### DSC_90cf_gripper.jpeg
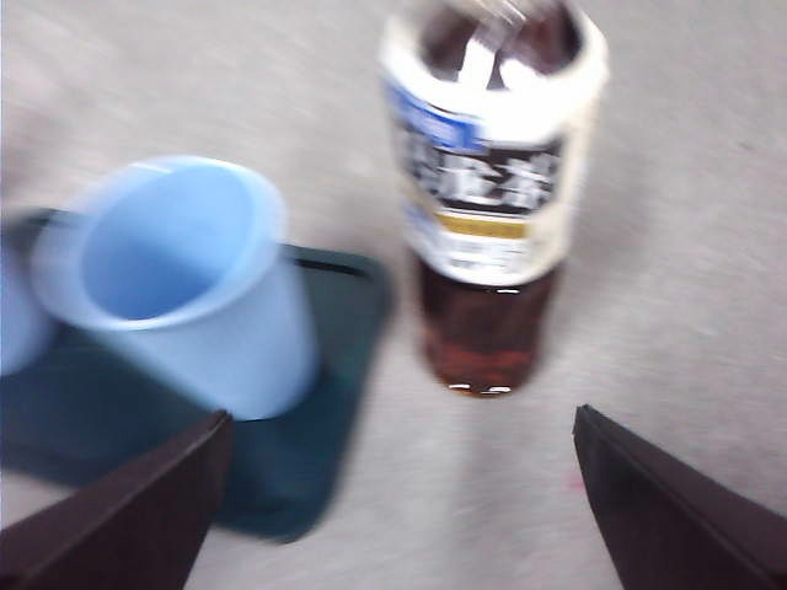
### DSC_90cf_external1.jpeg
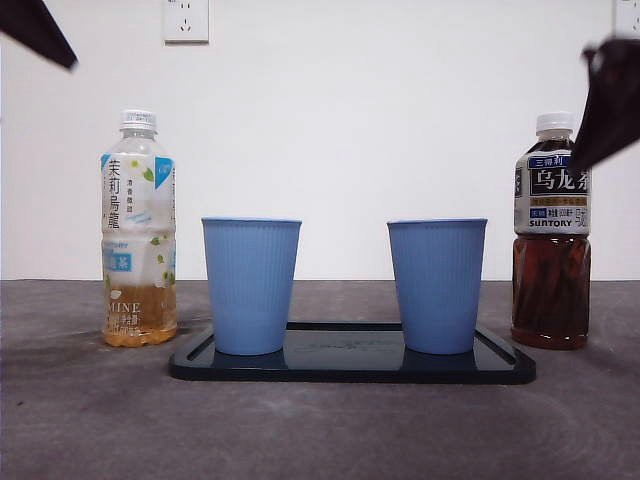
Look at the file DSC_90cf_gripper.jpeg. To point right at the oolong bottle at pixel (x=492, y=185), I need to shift 0.02 m to the right and 0.04 m up.
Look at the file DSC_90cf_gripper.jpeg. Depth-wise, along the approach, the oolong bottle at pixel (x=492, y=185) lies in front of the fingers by 0.05 m.
